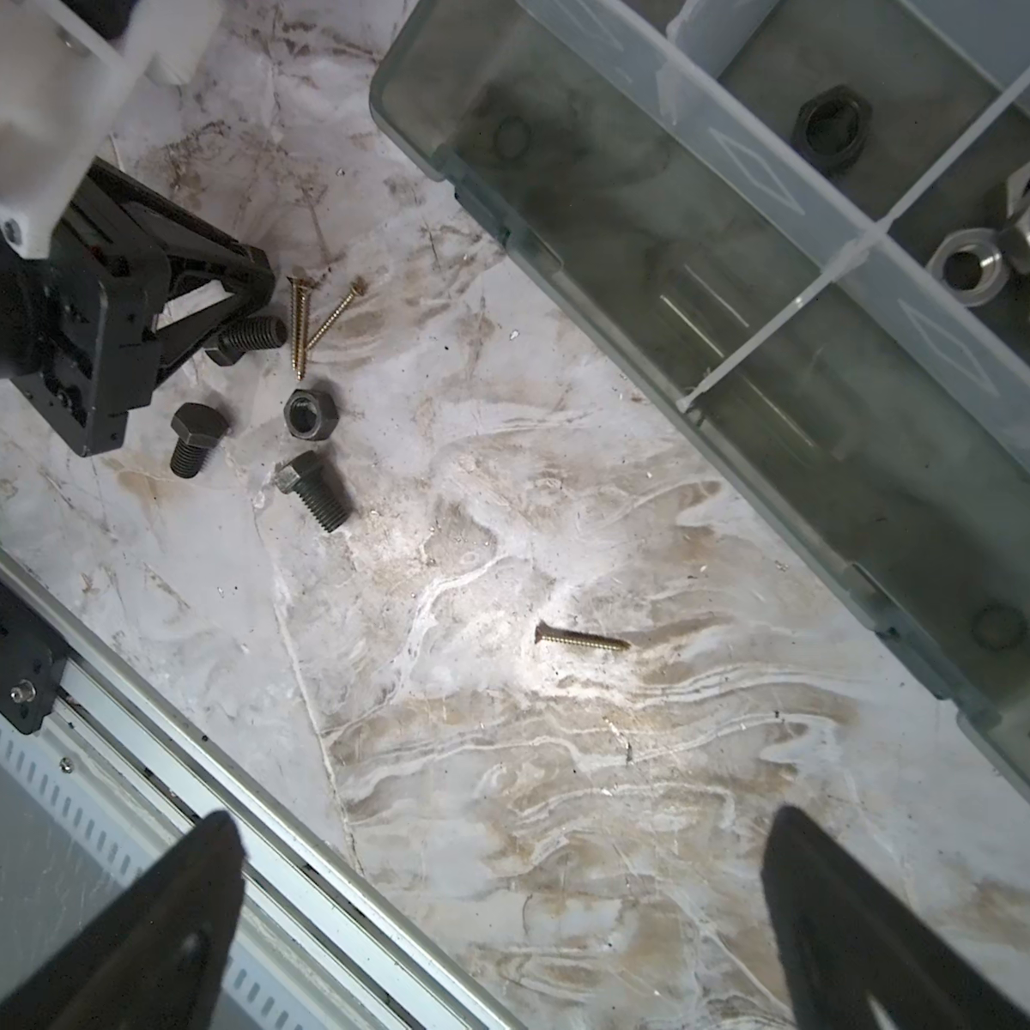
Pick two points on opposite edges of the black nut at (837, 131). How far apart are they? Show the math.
Physical size ~ 2.3 cm
Edges: (807, 101), (860, 154)
Size in pixels = sqrt((860 - 807)**2 + (154 - 101)**2) = 75 px
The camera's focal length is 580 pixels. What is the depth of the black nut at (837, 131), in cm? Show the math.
Distance from the camera = focal length * physical size / size in pixels = 580 * 2.3 / 75 = 17.8 cm
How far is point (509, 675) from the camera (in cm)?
26.1
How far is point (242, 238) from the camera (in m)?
0.27
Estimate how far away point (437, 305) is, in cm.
24.6
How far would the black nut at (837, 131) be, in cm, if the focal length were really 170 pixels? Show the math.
Distance from the camera = focal length * physical size / size in pixels = 170 * 2.3 / 75 = 5.2 cm
